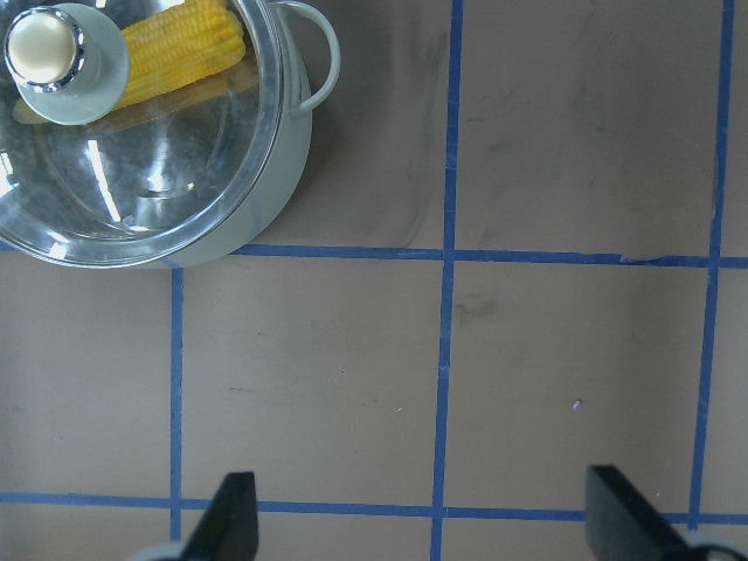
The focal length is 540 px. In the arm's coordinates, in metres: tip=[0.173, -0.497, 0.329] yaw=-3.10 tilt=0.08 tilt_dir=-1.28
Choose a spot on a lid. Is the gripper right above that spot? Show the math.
Lid: at (120, 189)
Going straight down, the gripper lands at: (398, 337)
Gap right in the picture ~ -0.215 m
Gap up in the picture ~ 0.127 m
Picture right, in the arm's axes = (cos(yaw), sin(yaw)) = (cos(-3.10), sin(-3.10)) = (-0.999, -0.042)
Picture up, in the arm's axes = (-sin(yaw), cos(yaw)) = (0.042, -0.999)
Move = gap right * picture right + gap up * picture up = -0.215 * (-0.999, -0.042) + 0.127 * (0.042, -0.999) = (0.220, -0.118) m
Target = tip + move = (0.173, -0.497) + (0.220, -0.118) = (0.393, -0.615) m
Length of the move = sqrt(0.220**2 + (-0.118)**2) = 0.250 m
Lined up (within 0.02 m)? 0.250 >= 0.02, so no
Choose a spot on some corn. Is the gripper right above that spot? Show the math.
Corn: at (191, 41)
Going straight down, the gripper lands at: (398, 337)
Gap right in the picture ~ -0.145 m
Gap up in the picture ~ 0.225 m
Picture right, in the arm's axes = (cos(yaw), sin(yaw)) = (cos(-3.10), sin(-3.10)) = (-0.999, -0.042)
Picture up, in the arm's axes = (-sin(yaw), cos(yaw)) = (0.042, -0.999)
Move = gap right * picture right + gap up * picture up = -0.145 * (-0.999, -0.042) + 0.225 * (0.042, -0.999) = (0.154, -0.219) m
Target = tip + move = (0.173, -0.497) + (0.154, -0.219) = (0.327, -0.716) m
Length of the move = sqrt(0.154**2 + (-0.219)**2) = 0.268 m
Lined up (within 0.02 m)? 0.268 >= 0.02, so no
